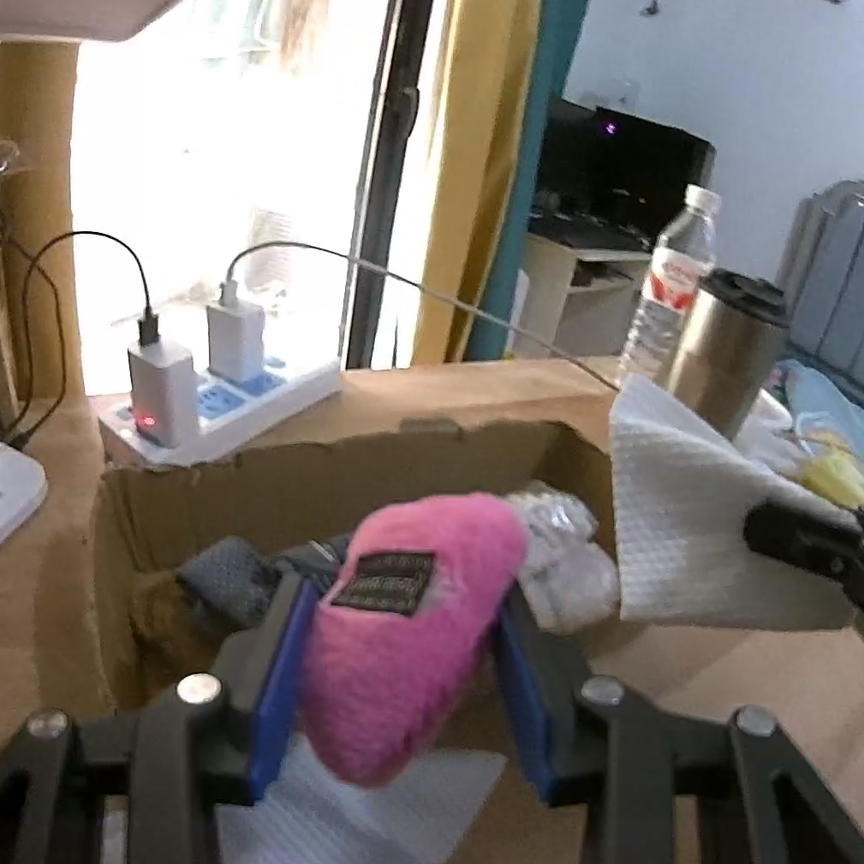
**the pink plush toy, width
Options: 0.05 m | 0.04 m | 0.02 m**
0.04 m

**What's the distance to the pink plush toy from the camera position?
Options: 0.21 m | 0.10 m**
0.10 m

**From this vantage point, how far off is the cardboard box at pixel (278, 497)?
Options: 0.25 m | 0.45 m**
0.25 m

